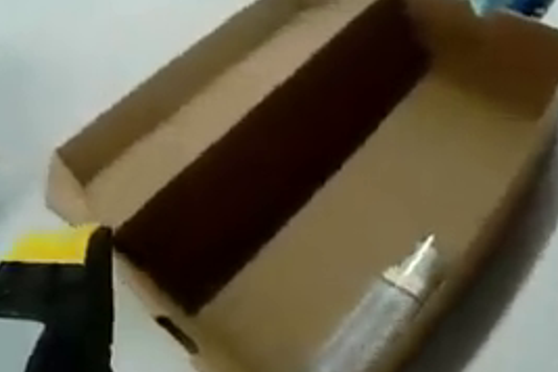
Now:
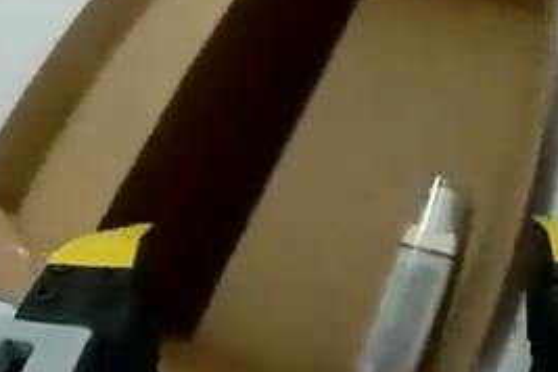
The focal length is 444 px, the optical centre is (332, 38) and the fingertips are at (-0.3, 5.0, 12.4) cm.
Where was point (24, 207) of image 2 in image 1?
[91, 185]
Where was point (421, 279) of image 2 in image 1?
[388, 310]
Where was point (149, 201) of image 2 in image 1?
[178, 210]
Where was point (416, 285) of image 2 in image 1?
[382, 313]
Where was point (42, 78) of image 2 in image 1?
[137, 94]
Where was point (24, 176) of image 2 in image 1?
[97, 163]
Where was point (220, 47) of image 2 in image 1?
[273, 106]
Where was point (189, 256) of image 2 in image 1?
[208, 256]
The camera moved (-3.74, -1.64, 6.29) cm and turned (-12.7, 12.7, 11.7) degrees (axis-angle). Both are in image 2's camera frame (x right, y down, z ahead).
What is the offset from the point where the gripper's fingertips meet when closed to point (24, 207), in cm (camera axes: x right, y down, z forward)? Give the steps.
Match in image 1: (91, 185)
Lens distortion: too large to triangulate
Depth by eye ≈ 23.2 cm
Right of the camera ≈ -21.0 cm
Down from the camera ≈ 11.6 cm
Offset = (right, down, depth) - fingertips = (-21.0, 11.6, 23.2) - (-0.3, 5.0, 12.4) = (-20.7, 6.6, 10.8) cm
Would closing now pinch that exact spot? no
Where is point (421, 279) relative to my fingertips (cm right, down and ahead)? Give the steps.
Match in image 1: (388, 310)
Lens distortion: too large to triangulate
Depth by eye ≈ 18.2 cm
Right of the camera ≈ 4.1 cm
Down from the camera ≈ 11.2 cm
Offset = (right, down, depth) - fingertips = (4.1, 11.2, 18.2) - (-0.3, 5.0, 12.4) = (4.4, 6.2, 5.8) cm
Would closing now pinch that exact spot? no
